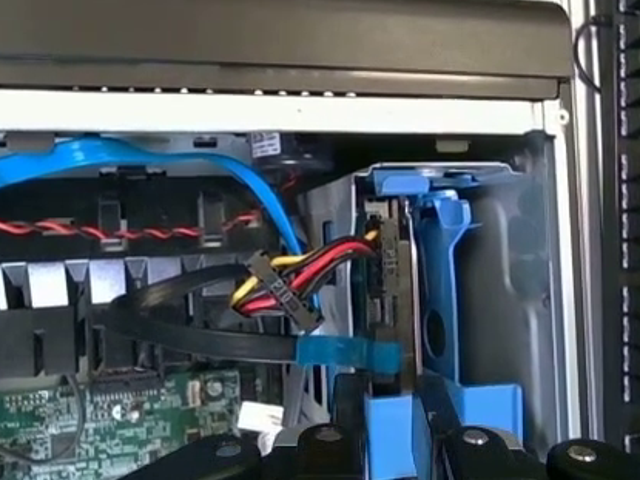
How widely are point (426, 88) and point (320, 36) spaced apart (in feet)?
0.121

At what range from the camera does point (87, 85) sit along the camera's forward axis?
16.3 centimetres

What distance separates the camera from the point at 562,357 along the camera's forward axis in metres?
0.204

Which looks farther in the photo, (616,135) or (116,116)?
(616,135)

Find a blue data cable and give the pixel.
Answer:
(90, 155)

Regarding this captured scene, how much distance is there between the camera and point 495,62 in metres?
0.193

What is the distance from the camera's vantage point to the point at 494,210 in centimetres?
24.7

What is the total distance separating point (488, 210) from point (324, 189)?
0.234 feet

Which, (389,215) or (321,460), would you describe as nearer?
(321,460)

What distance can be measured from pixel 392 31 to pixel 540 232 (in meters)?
0.090

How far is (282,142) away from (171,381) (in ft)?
0.544

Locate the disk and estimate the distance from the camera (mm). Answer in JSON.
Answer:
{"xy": [394, 451], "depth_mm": 198}

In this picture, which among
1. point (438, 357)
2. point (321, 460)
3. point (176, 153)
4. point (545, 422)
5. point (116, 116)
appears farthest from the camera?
point (438, 357)

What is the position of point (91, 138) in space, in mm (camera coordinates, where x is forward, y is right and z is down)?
(170, -63, -28)

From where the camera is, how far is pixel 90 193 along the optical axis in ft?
0.738

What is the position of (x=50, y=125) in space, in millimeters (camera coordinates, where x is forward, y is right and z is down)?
(161, -71, -30)

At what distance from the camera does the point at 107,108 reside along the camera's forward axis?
0.164 meters

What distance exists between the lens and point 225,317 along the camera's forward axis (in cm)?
24.5

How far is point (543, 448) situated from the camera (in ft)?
0.699
